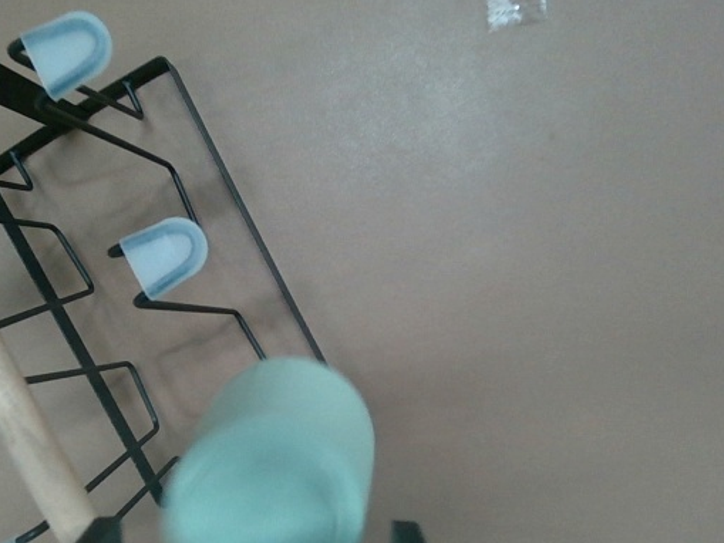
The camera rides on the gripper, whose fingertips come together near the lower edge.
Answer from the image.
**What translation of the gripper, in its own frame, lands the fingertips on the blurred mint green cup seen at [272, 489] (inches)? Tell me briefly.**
Should be 0.1 inches right, 0.6 inches up and 0.1 inches forward.

